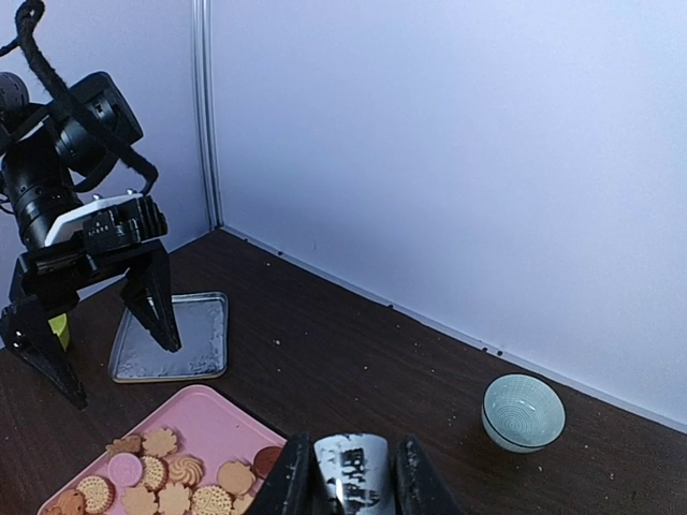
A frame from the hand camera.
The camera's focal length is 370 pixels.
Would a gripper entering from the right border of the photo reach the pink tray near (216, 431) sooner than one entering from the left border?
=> No.
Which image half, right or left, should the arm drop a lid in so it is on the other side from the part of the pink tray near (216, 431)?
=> Right.
